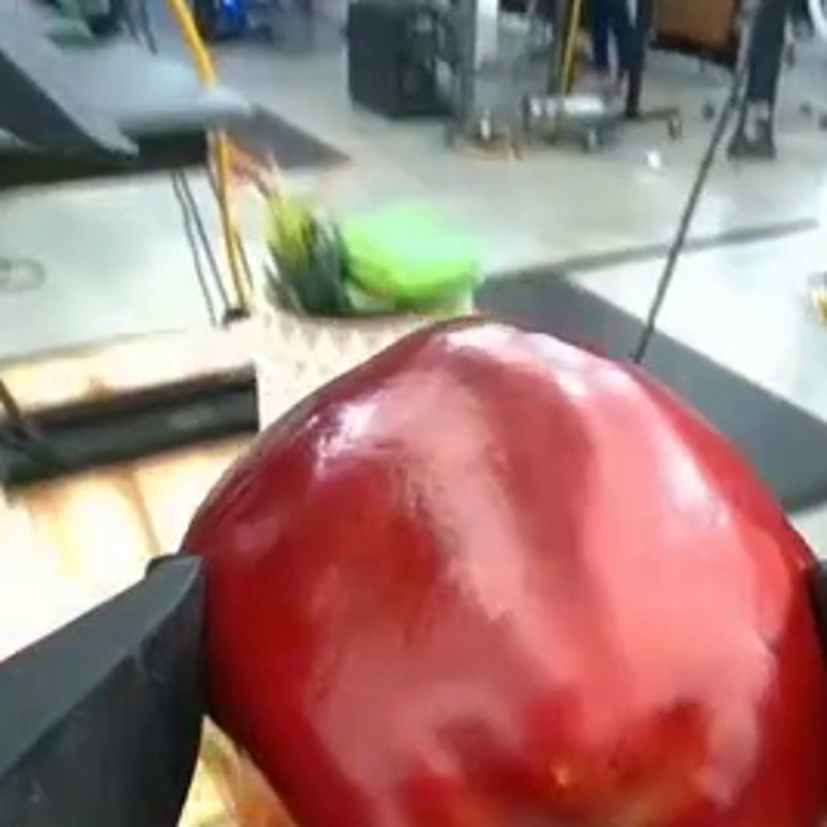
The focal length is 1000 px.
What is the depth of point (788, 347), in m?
2.846
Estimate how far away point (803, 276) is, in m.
3.363
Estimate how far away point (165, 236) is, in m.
3.474
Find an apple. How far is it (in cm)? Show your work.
Pixel: (498, 634)
Endpoints: (205, 646), (819, 646)
Size in the image = 819 - 205 = 614 px
Physical size: about 6.0 cm
Depth = focal length * physical size / size in the image = 1000 * 6.0 / 614 = 9.8 cm
